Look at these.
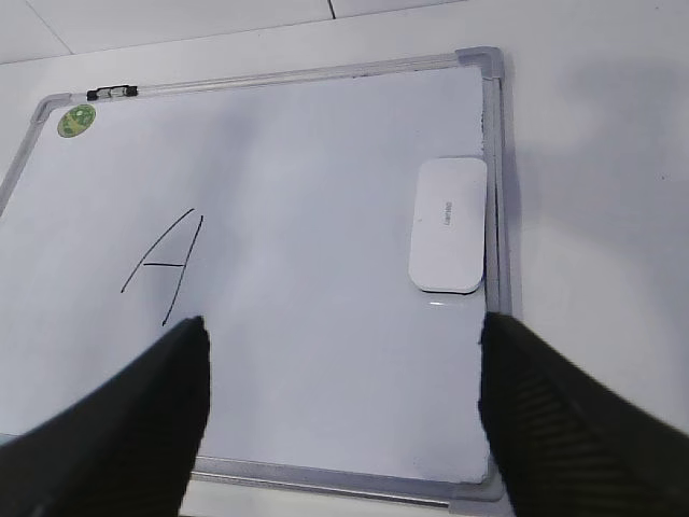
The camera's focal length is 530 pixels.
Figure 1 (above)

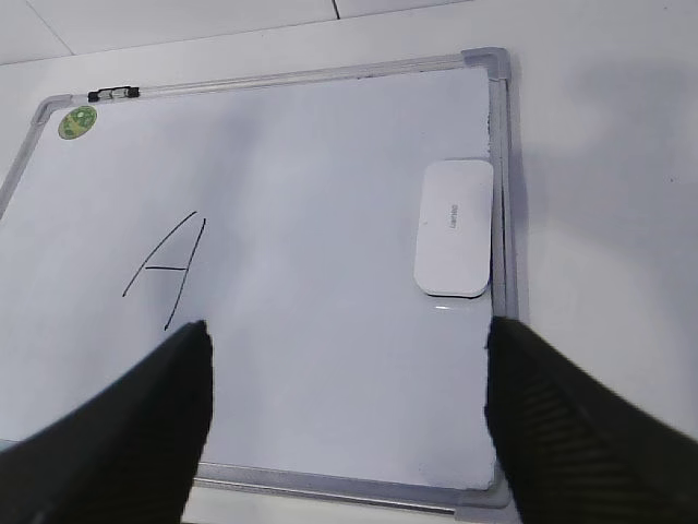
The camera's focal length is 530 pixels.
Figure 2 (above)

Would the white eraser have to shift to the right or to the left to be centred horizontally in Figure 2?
left

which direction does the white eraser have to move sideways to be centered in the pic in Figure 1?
left

